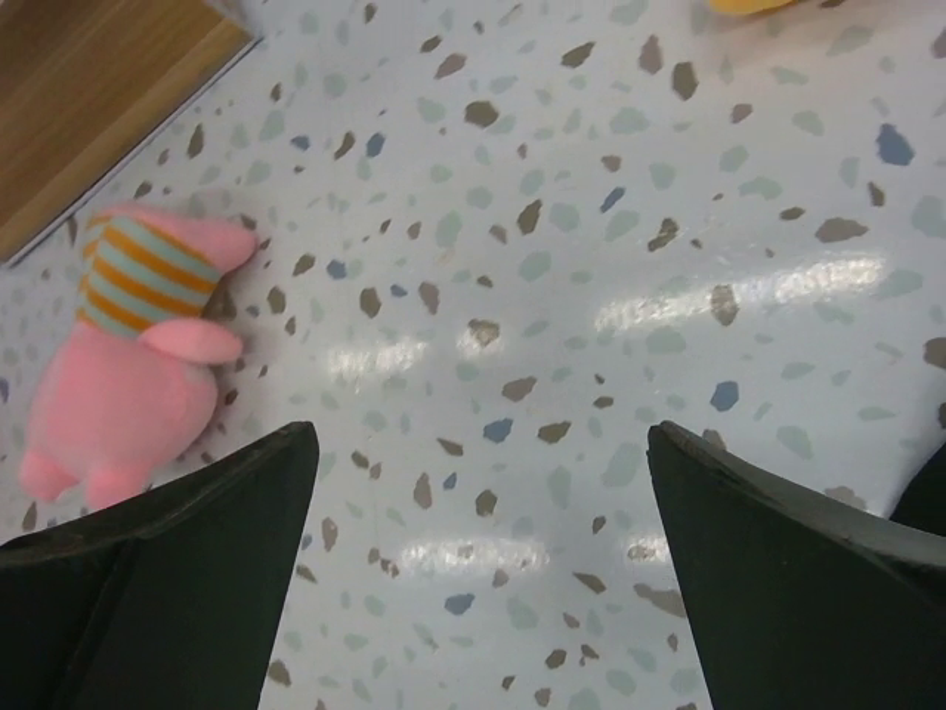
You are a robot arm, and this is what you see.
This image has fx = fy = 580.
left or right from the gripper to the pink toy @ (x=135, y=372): left
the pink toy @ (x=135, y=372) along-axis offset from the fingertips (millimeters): 129
